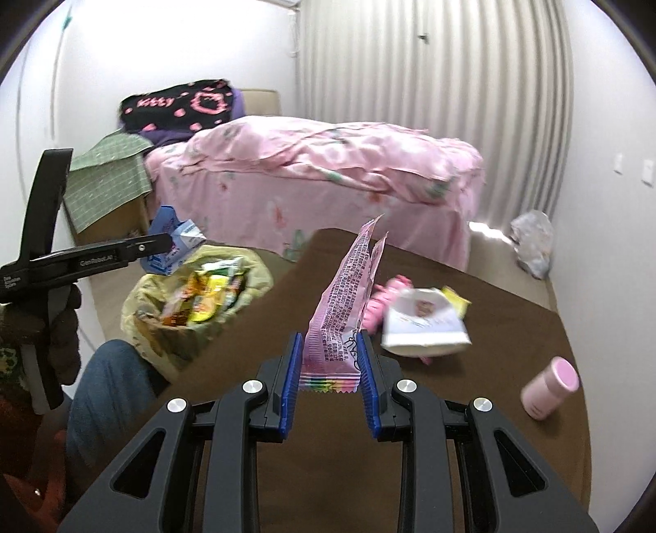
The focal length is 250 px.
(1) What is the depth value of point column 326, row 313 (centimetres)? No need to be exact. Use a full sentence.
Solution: Measured from the camera, point column 326, row 313 is 12 cm away.
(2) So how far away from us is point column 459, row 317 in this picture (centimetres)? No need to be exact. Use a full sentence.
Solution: The camera is separated from point column 459, row 317 by 28 cm.
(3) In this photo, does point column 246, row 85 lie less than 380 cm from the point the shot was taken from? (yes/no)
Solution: Yes.
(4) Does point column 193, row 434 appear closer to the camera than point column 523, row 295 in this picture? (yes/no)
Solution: Yes.
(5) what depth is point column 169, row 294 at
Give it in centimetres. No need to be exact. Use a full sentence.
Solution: Looking through the camera, point column 169, row 294 is about 39 cm away.
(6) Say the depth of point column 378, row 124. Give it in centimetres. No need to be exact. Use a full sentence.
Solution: The range from the camera to point column 378, row 124 is 118 cm.
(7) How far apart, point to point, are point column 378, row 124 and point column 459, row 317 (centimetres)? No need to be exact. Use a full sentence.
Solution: Point column 378, row 124 and point column 459, row 317 are 126 cm apart.
